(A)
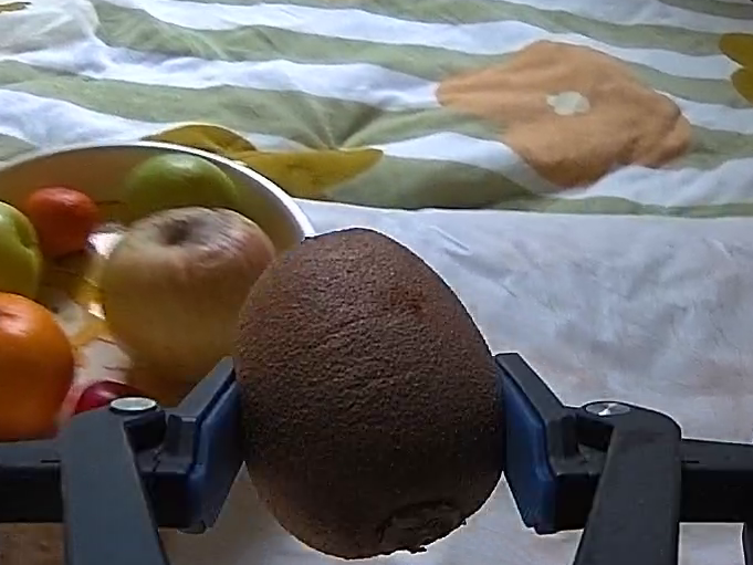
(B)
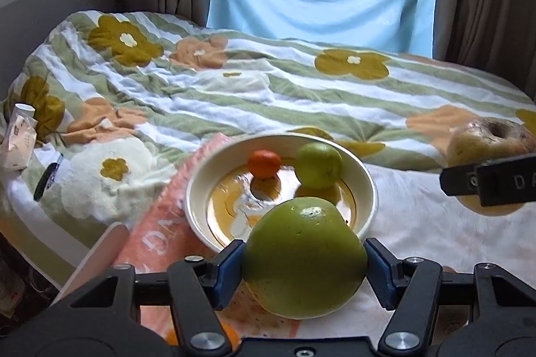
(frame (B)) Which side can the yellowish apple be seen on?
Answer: Right.
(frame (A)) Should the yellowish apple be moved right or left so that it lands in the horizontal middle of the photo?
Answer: Right.
